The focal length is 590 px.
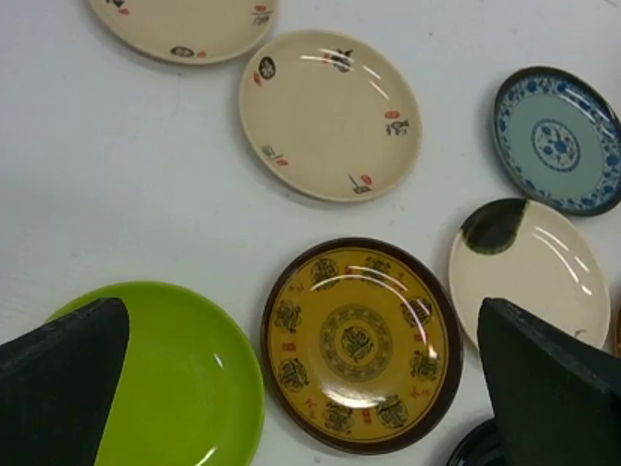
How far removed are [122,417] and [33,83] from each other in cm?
23.5

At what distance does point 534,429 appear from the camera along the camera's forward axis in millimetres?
109

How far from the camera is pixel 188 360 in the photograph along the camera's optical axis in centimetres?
37.8

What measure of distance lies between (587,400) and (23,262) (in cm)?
36.2

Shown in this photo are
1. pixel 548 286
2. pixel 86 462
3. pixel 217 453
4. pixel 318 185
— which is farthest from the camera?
pixel 548 286

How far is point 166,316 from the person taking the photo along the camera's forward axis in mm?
380

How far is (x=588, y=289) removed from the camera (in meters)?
0.490

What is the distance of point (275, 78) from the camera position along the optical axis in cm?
46.1

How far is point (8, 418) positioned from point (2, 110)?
36.0cm

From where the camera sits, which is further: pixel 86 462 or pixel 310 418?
pixel 310 418

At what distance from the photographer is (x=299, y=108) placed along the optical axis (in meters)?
0.460

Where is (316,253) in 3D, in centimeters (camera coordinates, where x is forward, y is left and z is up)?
(41.8, -0.5, -1.5)

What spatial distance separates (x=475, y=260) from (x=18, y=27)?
0.381 metres

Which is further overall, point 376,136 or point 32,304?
point 376,136

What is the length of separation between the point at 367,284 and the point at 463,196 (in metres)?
0.123

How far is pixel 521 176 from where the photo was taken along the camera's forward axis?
0.502 metres

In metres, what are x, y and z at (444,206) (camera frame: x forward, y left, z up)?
(0.476, -0.109, 0.021)

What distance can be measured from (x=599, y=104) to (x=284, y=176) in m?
0.325

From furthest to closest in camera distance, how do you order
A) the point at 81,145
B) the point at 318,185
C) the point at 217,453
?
the point at 318,185 > the point at 81,145 > the point at 217,453

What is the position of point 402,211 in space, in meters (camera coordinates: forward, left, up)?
(0.463, -0.072, 0.017)

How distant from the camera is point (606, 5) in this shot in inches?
24.37

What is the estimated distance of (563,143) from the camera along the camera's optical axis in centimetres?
53.1

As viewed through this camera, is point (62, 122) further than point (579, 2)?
No
